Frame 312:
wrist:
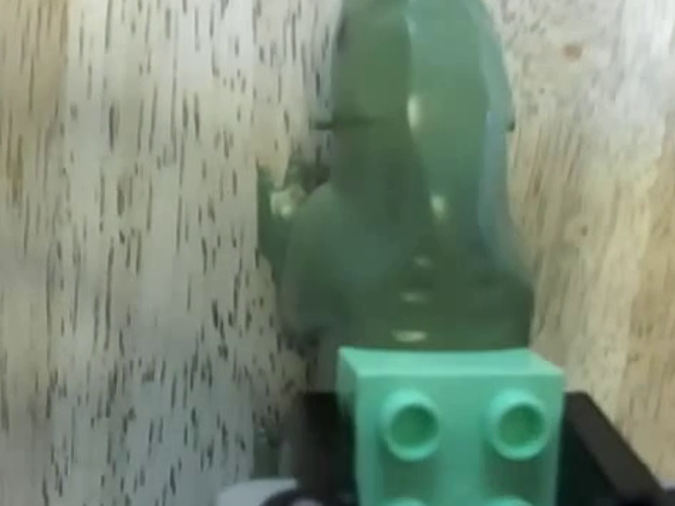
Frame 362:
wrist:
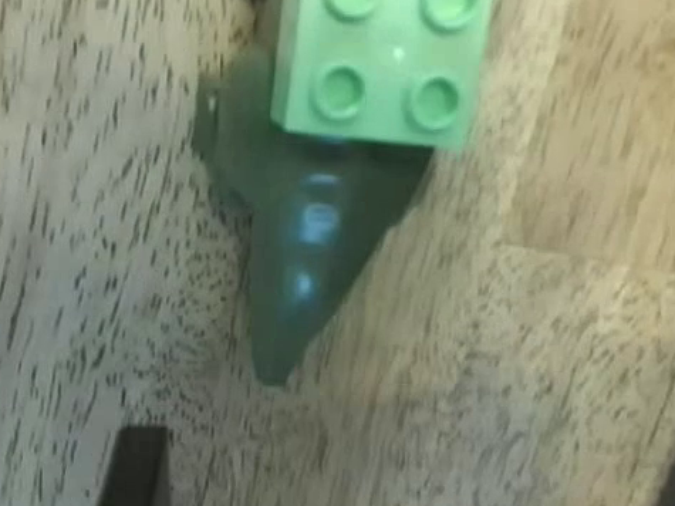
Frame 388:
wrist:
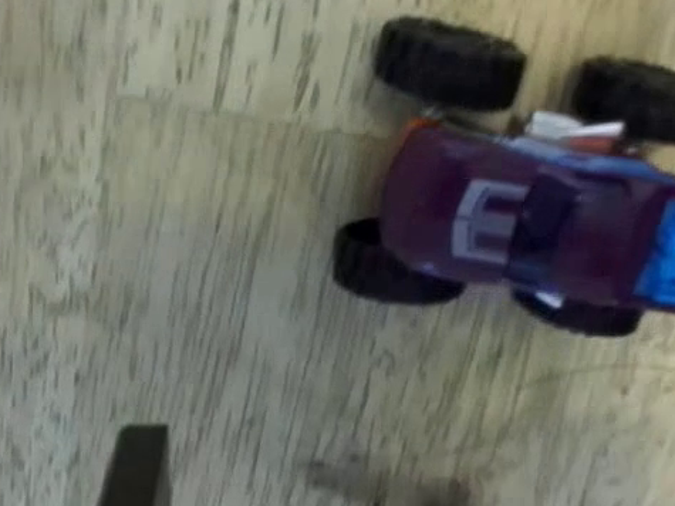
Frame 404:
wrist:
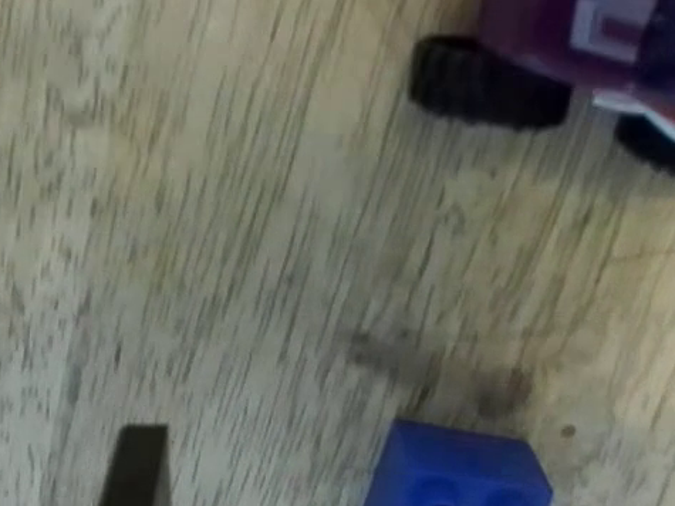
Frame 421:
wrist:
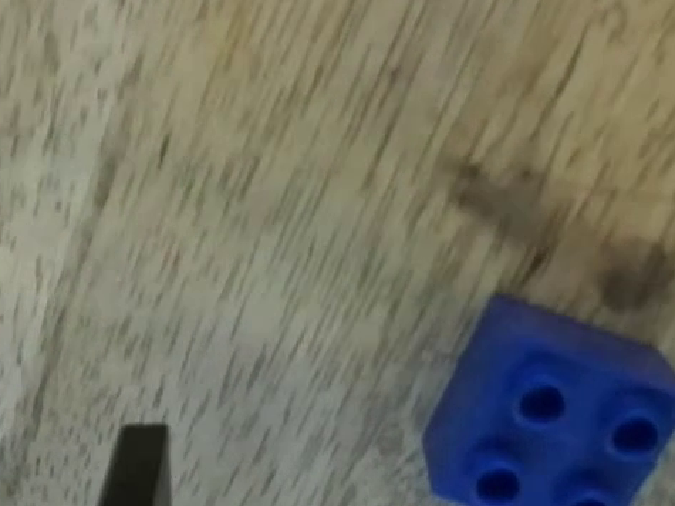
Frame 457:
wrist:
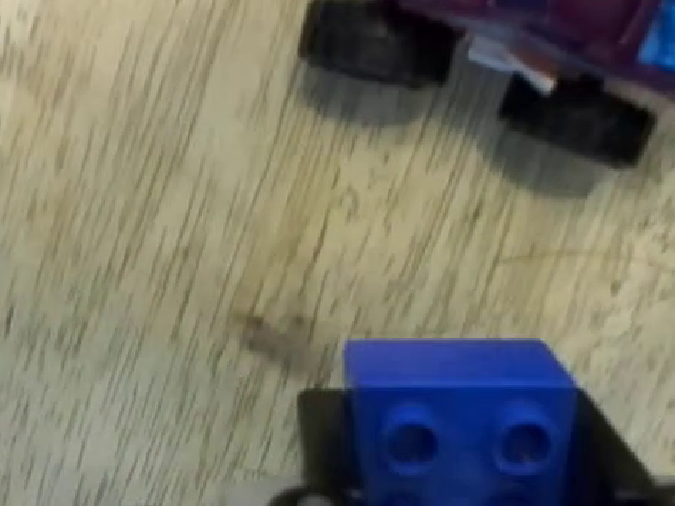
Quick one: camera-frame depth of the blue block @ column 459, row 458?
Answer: 14.8 cm.
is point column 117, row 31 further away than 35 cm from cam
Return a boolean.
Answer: False
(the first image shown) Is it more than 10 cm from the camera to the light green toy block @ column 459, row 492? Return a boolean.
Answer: True
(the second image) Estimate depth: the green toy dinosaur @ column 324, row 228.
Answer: 20.7 cm.
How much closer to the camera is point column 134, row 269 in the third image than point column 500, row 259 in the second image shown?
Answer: 5.3 cm.
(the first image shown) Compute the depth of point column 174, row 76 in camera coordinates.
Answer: 20.8 cm.
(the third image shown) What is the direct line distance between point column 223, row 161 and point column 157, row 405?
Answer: 5.9 cm.
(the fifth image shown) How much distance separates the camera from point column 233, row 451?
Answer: 19.1 cm.
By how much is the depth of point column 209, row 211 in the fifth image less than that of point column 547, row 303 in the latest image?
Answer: 4.7 cm.
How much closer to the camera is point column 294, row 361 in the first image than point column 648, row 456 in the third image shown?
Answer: 3.9 cm.
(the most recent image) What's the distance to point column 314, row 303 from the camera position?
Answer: 21.6 cm.
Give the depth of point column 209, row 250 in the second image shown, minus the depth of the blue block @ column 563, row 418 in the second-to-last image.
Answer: 8.8 cm.
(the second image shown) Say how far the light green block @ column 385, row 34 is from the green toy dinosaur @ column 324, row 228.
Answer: 4.7 cm.
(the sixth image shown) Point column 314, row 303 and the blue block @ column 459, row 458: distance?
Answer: 7.4 cm.
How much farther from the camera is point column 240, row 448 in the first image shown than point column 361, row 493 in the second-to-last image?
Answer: 2.9 cm.
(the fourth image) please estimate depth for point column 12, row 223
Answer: 19.6 cm.
